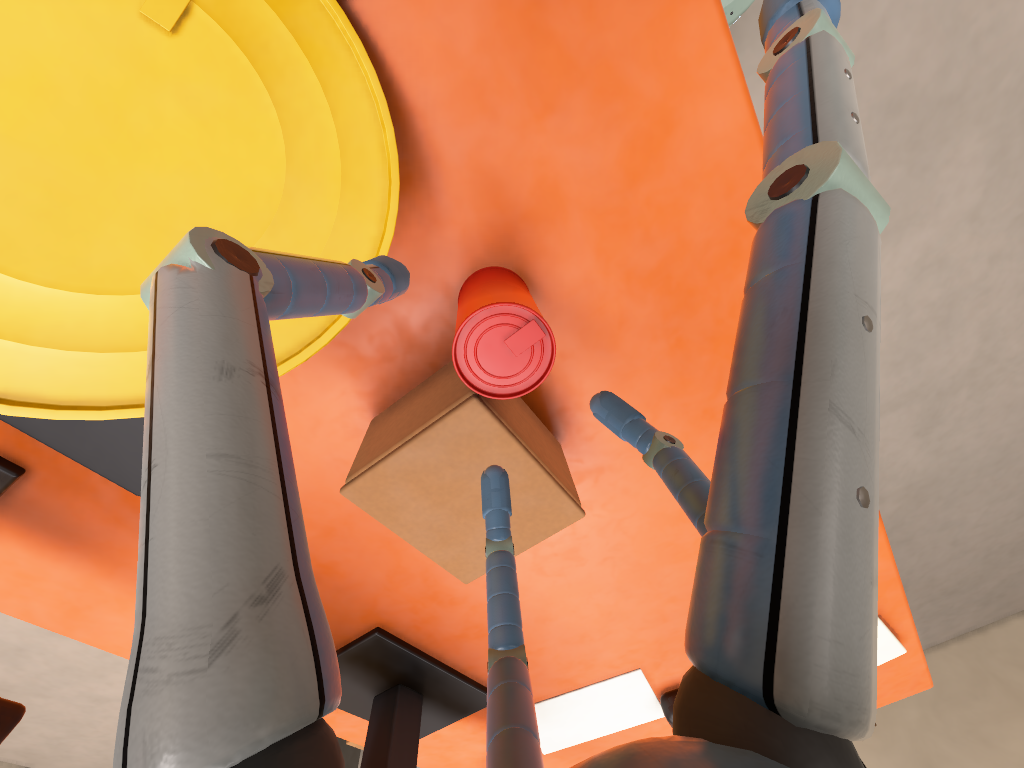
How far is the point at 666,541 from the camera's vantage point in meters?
0.53

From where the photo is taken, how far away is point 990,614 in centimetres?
252.5

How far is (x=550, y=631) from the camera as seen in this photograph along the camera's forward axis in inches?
23.81

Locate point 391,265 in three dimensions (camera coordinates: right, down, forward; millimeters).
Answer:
(-42, -42, 132)

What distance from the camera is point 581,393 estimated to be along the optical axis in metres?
0.40

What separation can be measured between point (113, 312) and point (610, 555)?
56.0 cm

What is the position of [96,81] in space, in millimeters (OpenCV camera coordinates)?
(-217, -158, 196)

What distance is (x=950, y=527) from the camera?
2026 mm

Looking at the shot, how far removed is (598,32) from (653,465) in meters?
0.30

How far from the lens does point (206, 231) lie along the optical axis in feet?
0.20

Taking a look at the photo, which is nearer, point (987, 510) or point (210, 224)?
point (210, 224)

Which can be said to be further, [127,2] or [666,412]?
[666,412]

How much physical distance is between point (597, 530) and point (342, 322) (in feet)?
1.37

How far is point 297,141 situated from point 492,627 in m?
0.29

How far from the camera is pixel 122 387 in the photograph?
20.9 centimetres

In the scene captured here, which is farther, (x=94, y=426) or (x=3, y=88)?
(x=94, y=426)

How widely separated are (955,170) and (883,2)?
0.57 m

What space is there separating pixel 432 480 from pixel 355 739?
75.9 centimetres

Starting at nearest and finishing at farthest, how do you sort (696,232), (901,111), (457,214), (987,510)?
(457,214) → (696,232) → (901,111) → (987,510)

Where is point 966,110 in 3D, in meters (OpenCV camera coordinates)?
(1.320, -0.794, 1.090)

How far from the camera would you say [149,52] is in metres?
0.20

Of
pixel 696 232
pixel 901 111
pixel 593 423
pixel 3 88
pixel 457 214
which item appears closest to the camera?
pixel 3 88

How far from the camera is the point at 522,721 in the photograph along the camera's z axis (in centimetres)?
10.5
